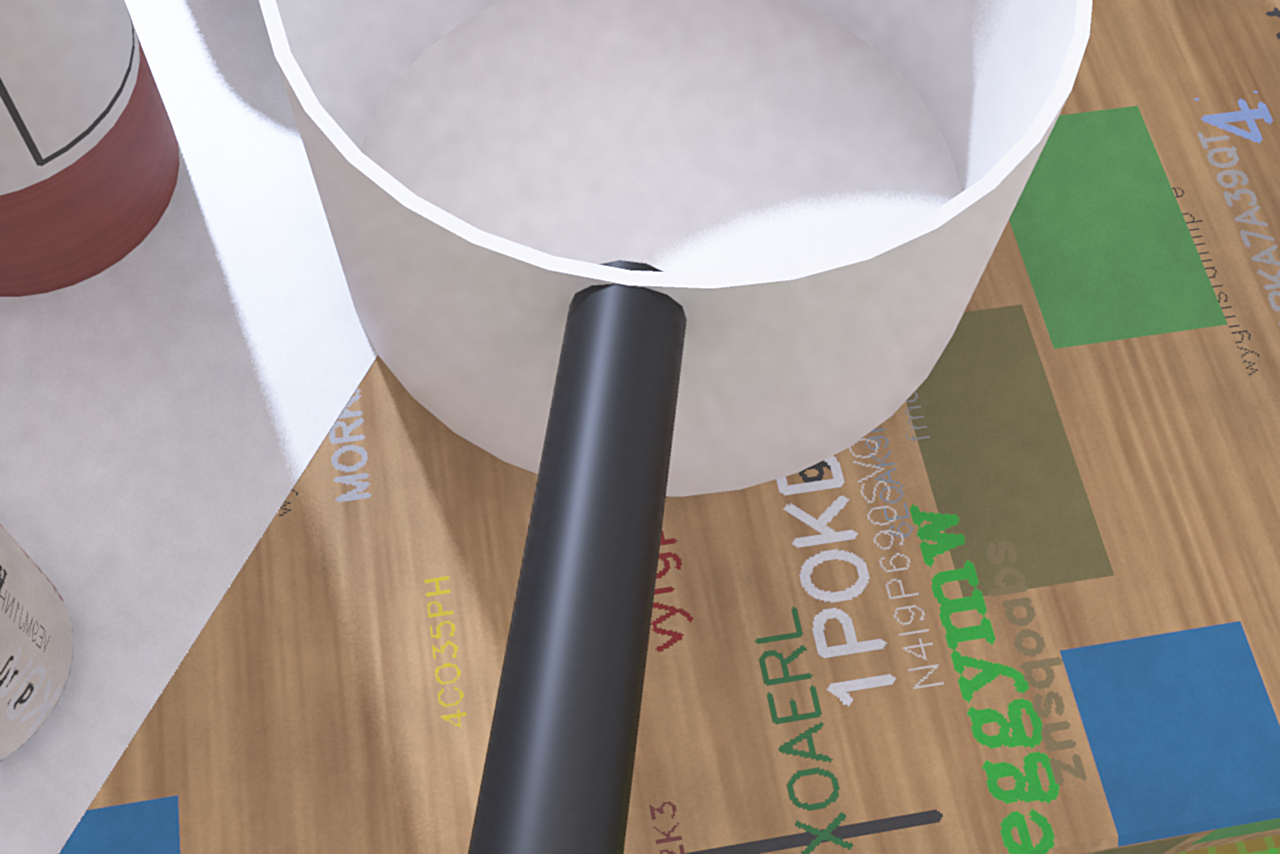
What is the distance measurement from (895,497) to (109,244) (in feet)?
0.664

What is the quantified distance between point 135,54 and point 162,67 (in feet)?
0.181

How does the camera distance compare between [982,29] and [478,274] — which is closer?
[478,274]

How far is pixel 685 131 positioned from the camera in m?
0.397

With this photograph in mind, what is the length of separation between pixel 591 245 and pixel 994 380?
10.6 cm

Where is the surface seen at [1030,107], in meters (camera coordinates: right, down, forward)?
(0.086, -0.070, 0.329)

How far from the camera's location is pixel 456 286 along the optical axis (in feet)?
0.949

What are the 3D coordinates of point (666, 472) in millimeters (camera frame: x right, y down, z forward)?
(4, 8, 254)

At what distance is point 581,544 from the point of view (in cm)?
23.3

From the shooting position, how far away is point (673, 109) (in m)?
0.400

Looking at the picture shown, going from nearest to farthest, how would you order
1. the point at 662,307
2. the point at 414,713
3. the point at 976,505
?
the point at 662,307 → the point at 414,713 → the point at 976,505

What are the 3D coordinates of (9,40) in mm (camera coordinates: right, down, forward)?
(-129, -79, 305)

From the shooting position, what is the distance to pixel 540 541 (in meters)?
0.237

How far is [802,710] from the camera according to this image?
0.330m

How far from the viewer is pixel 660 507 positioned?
0.812 ft

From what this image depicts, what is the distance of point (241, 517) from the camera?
1.138 feet

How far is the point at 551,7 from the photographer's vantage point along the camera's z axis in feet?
1.363

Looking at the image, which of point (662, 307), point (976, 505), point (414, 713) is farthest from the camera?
point (976, 505)

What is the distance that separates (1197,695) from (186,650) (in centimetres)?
22.5

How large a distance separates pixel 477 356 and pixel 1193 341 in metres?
0.185

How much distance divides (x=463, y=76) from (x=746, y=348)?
154 mm

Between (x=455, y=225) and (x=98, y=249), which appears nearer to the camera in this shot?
(x=455, y=225)
